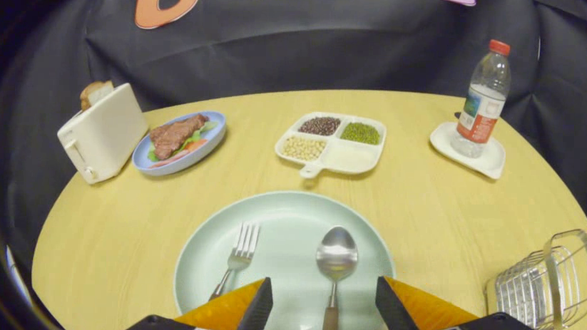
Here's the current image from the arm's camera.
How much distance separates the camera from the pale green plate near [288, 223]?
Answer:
0.247 metres.
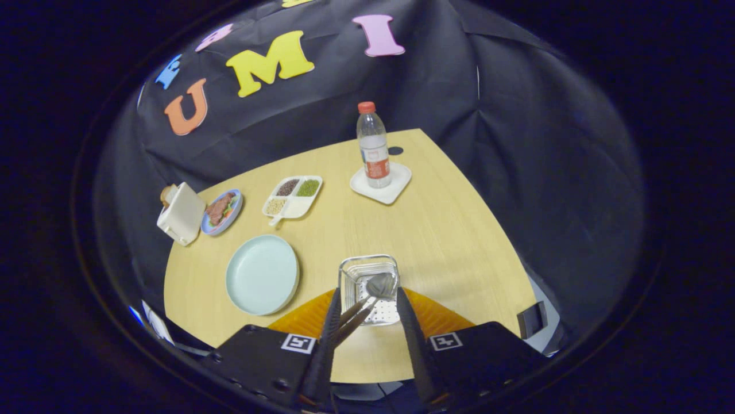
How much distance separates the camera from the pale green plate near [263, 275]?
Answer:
0.325 metres.
